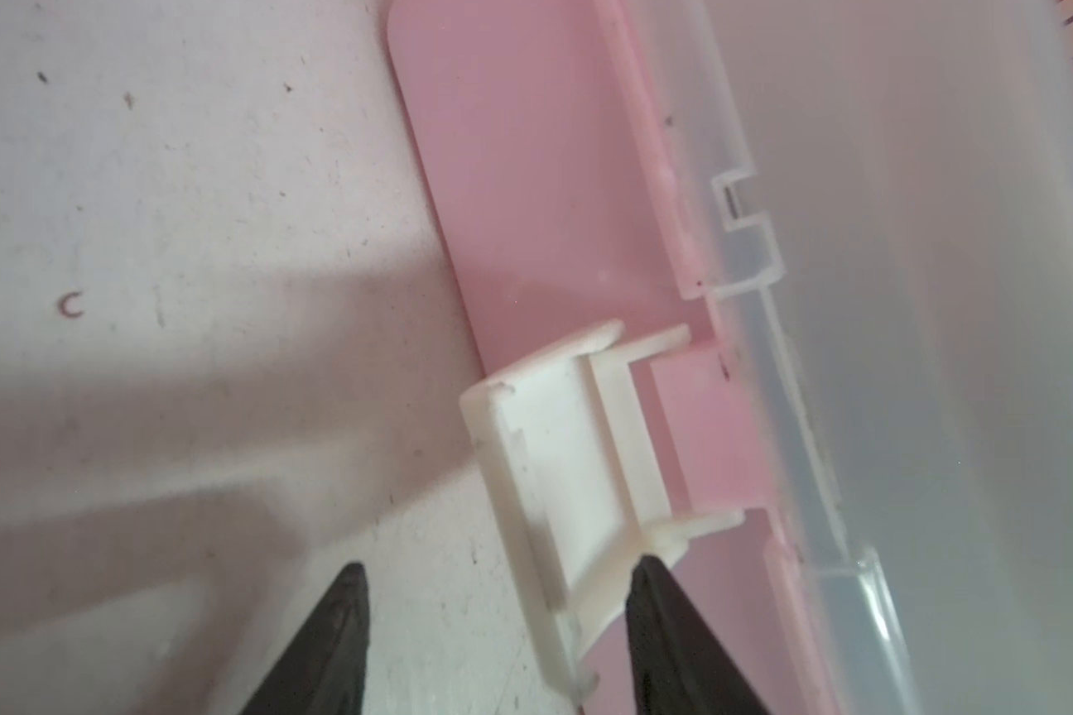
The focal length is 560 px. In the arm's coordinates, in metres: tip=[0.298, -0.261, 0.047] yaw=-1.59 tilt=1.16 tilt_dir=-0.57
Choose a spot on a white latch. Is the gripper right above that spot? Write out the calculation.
White latch: pixel (555, 478)
Going straight down, the gripper lands at: (491, 600)
Error right in the image ≈ 0.012 m
Error up in the image ≈ 0.019 m
Image right, in the arm's axes = (cos(yaw), sin(yaw)) = (cos(-1.59), sin(-1.59)) = (-0.019, -1.000)
Image up, in the arm's axes = (-sin(yaw), cos(yaw)) = (1.000, -0.019)
Move = error right · image right + error up · image up = 0.012 · (-0.019, -1.000) + 0.019 · (1.000, -0.019) = (0.019, -0.012) m
New position = tip + move = (0.298, -0.261) + (0.019, -0.012) = (0.317, -0.273) m
Length of the move = √(0.019² + (-0.012)²) = 0.022 m
Lined up (within 0.02 m)? 0.022 ≥ 0.02, so no
